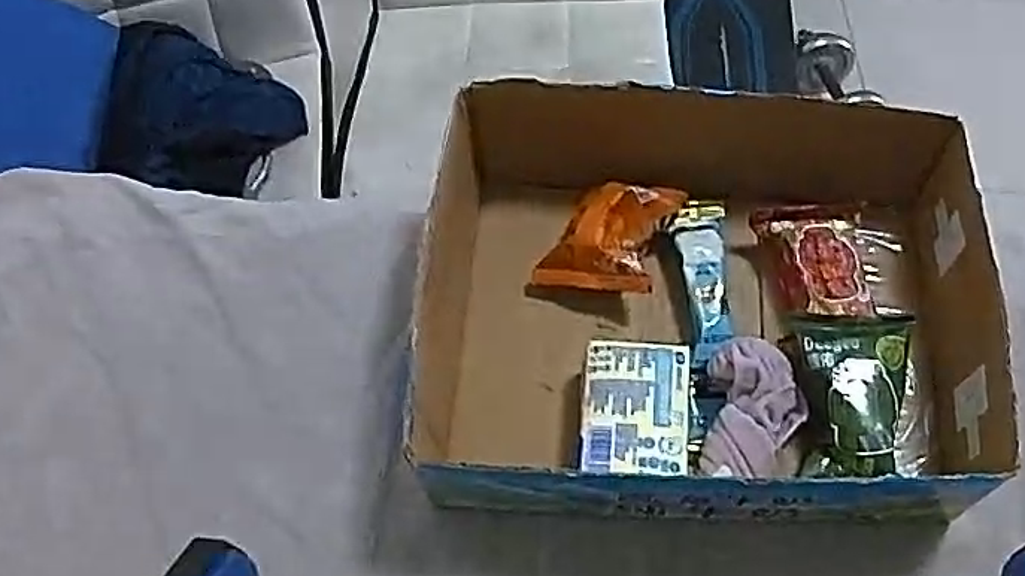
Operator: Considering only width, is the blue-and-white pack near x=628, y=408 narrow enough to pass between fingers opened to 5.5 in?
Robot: yes
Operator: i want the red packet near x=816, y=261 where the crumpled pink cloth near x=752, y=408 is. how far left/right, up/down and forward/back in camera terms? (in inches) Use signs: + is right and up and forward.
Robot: (-2.0, -3.4, -2.5)
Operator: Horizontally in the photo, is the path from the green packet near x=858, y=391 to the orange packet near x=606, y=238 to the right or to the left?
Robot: left
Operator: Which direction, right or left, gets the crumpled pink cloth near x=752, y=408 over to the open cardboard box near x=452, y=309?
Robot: left
